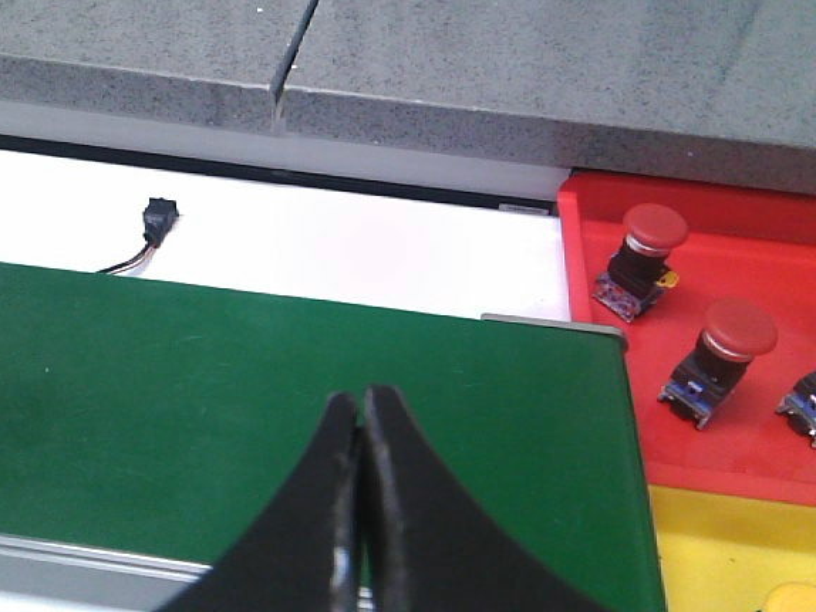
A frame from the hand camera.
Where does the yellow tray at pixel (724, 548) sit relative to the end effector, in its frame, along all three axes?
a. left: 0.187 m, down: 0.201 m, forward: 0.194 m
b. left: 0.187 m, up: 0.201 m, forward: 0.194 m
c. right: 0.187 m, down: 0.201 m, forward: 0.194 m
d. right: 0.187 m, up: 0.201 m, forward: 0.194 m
c.
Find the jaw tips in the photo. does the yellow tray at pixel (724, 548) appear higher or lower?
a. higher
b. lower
b.
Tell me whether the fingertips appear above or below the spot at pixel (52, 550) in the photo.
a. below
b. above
b.
